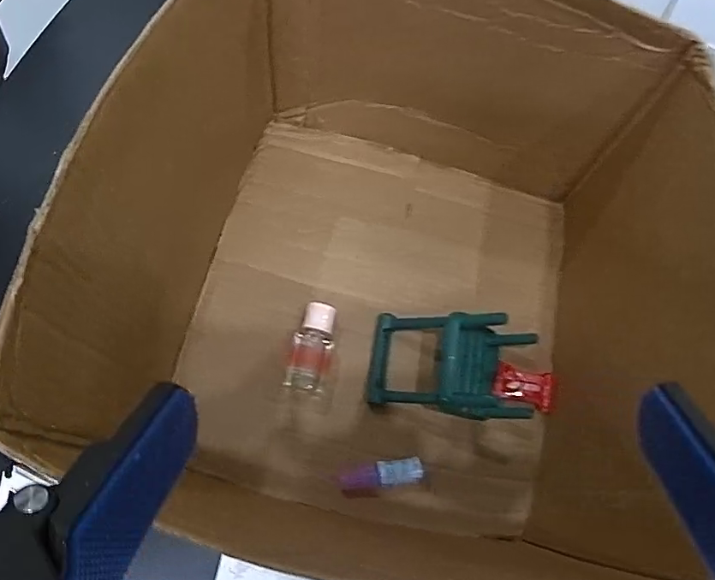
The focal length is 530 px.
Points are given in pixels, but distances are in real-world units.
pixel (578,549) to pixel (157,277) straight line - 11.2 inches.
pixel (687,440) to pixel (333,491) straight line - 11.3 inches.
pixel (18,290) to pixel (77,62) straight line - 16.1 inches.
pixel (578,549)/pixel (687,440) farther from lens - Pixel (578,549).
